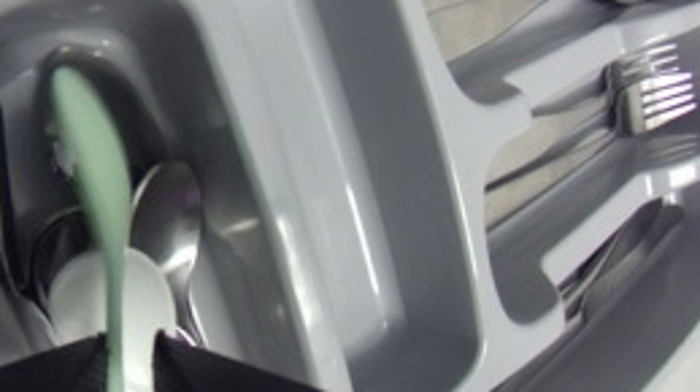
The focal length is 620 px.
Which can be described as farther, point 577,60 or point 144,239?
point 577,60

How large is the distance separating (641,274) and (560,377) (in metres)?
0.091

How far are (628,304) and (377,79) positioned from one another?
198mm

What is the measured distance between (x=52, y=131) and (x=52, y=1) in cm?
2.9

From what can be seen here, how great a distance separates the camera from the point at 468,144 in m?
0.159

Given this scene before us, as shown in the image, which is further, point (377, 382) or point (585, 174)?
point (585, 174)

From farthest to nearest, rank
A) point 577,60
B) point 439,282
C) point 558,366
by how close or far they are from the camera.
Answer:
point 558,366 > point 577,60 > point 439,282

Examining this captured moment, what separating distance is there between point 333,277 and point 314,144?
0.125 feet

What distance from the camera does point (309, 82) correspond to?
0.550 feet

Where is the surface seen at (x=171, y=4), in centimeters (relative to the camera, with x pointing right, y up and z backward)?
(-3.5, 4.0, -11.9)

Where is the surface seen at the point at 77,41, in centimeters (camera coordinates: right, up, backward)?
(-6.3, 3.7, -13.1)

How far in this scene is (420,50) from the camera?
0.490 feet

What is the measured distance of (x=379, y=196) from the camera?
17.7 centimetres

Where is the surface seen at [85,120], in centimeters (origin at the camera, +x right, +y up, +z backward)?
(-5.3, 1.5, -11.4)

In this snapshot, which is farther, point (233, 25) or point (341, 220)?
point (341, 220)

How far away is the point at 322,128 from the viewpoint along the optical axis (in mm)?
171

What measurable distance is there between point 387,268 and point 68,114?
0.105 meters

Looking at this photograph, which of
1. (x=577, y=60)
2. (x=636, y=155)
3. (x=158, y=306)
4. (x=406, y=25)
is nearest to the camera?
(x=158, y=306)

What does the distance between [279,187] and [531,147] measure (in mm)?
141

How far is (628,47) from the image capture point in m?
0.250

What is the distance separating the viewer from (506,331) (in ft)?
0.567

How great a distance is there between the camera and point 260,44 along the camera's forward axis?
6.25 inches

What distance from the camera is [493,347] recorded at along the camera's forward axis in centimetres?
17.0
